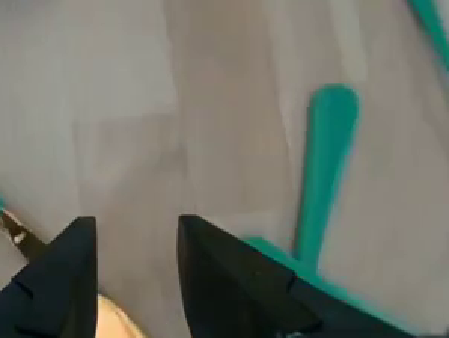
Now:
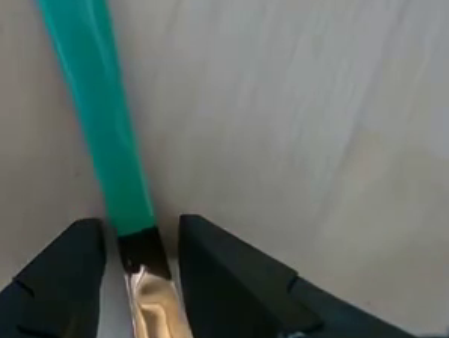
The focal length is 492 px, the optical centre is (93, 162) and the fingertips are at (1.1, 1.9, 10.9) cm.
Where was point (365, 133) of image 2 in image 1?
[79, 125]
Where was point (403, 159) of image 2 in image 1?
[104, 134]
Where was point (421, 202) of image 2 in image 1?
[124, 149]
